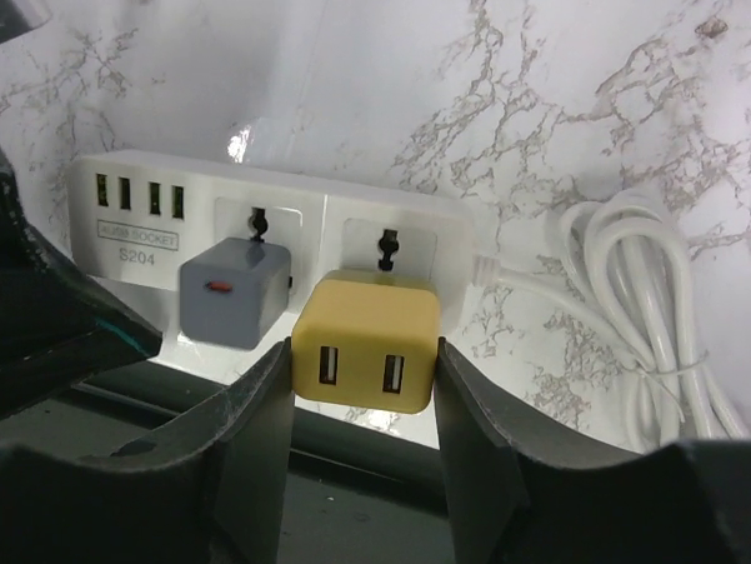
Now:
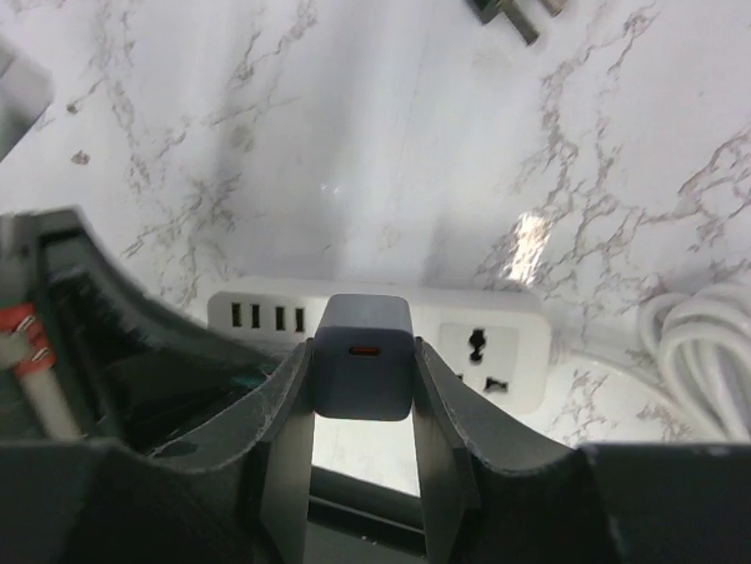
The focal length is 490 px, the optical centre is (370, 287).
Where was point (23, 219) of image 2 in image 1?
moved
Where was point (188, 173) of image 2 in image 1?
[70, 22]
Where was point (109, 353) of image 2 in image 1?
moved
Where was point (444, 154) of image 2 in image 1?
[366, 29]
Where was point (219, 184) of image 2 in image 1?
[109, 40]
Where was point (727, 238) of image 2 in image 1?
[637, 143]
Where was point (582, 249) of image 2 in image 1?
[501, 145]
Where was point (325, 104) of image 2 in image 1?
out of view
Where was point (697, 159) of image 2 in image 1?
[615, 59]
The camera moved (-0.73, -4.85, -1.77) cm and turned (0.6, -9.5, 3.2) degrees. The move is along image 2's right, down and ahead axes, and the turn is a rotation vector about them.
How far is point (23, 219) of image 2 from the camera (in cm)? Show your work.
Same point in image 1: it moved, so can't triangulate
Depth: about 15.0 cm
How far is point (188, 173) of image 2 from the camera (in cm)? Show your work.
Same point in image 1: (70, 22)
Lens distortion: small
With the camera's turn undone = (70, 22) rotated by (-0.6, 9.5, -3.2) degrees = (161, 63)
Parallax in y = 63 - 173 = -110 px
Pixels from centre = 63 - 287 = -224 px
Depth = (focal length * move down - pixels from centre * move ahead) / parallax = (490 * (-4.85) - (-224) * (-1.77)) / (-110) = (-2376.5 - 396.48) / (-110) = -2772.98 / (-110) = 25.2 cm
